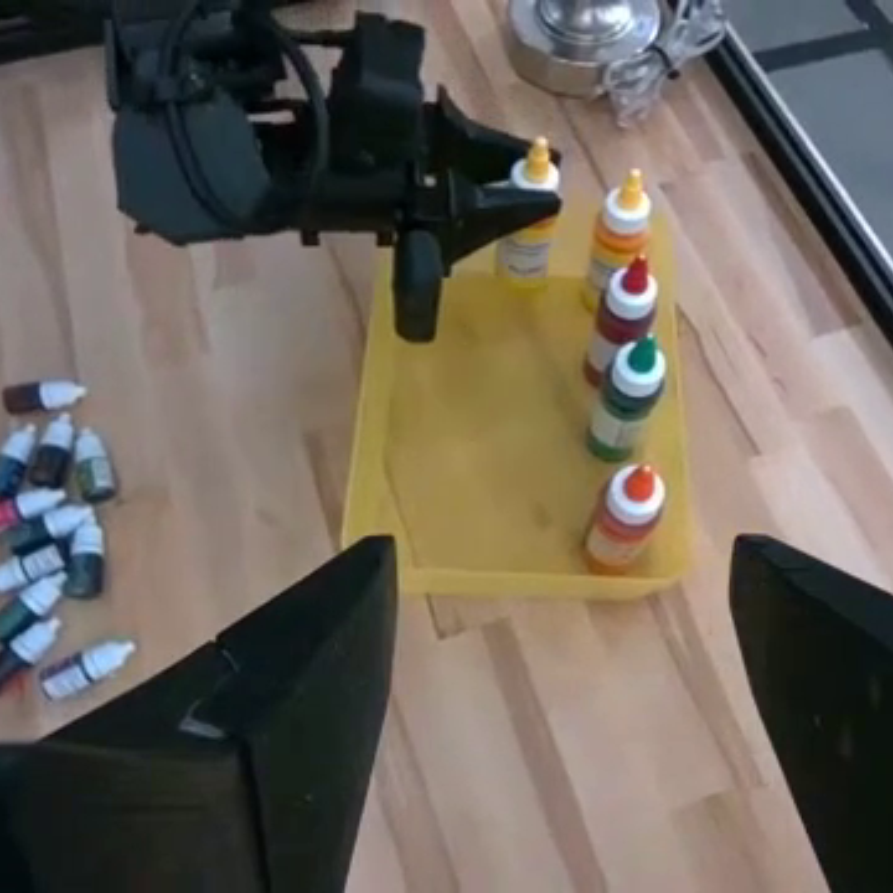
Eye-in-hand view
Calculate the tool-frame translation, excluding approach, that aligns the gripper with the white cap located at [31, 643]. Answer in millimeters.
272 mm to the left; 205 mm down
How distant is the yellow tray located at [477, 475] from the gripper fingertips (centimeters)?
around 40.2 cm
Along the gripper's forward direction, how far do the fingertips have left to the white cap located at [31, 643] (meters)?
around 0.277 m
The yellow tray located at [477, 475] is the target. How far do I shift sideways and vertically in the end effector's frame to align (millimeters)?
27 mm to the left; 145 mm down
